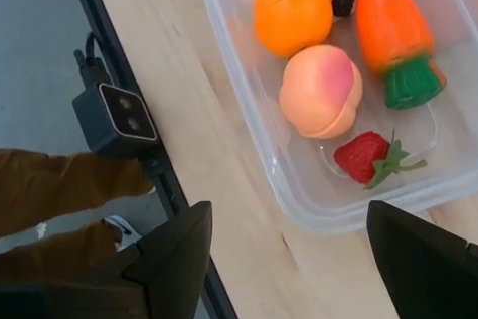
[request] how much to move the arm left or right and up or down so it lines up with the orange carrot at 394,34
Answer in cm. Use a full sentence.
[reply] Move 6.6 centimetres to the right and 5.7 centimetres up to align with the orange carrot at 394,34.
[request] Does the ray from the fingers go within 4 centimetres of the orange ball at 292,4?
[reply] no
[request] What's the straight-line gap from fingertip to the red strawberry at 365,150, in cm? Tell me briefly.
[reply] roughly 10.5 centimetres
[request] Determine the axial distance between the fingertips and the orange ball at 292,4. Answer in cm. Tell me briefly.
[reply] Still 11.8 centimetres.
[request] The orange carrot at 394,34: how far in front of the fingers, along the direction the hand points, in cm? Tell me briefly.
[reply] That'd be 10.7 centimetres.
